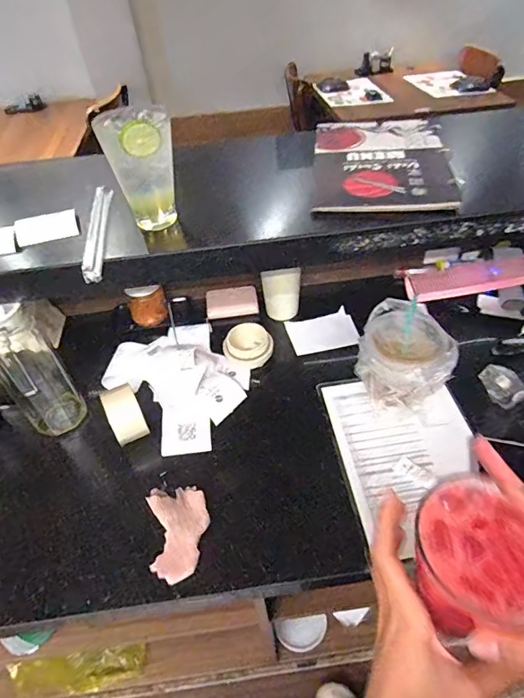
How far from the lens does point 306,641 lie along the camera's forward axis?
1.134 m

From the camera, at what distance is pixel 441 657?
28.3 centimetres

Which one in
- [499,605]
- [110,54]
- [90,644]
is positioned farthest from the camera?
[110,54]

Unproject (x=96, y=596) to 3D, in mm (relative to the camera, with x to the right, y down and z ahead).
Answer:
(-213, 318, 565)

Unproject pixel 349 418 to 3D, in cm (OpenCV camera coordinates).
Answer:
(14.5, 11.5, 73.2)

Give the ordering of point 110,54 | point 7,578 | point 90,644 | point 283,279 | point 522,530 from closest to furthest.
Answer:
point 522,530, point 7,578, point 283,279, point 90,644, point 110,54

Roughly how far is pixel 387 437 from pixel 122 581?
0.433m

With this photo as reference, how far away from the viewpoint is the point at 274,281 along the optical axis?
87.9cm

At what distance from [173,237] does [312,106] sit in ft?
5.987

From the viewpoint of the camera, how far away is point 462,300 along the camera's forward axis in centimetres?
88.2

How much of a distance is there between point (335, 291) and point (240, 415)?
1.090 ft

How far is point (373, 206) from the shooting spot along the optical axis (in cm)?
58.9

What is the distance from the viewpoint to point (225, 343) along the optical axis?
81.7 cm

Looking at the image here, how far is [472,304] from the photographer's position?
0.877m

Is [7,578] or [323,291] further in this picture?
[323,291]

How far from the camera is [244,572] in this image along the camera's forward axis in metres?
0.588

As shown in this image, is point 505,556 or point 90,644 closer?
point 505,556

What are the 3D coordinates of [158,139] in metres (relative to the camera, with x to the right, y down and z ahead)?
(-0.121, -0.245, 0.514)

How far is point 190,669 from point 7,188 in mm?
2296

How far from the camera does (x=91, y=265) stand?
0.549m

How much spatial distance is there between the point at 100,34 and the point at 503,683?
283.8 centimetres

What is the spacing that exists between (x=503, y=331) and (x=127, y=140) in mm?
740

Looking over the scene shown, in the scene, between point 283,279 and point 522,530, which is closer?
point 522,530
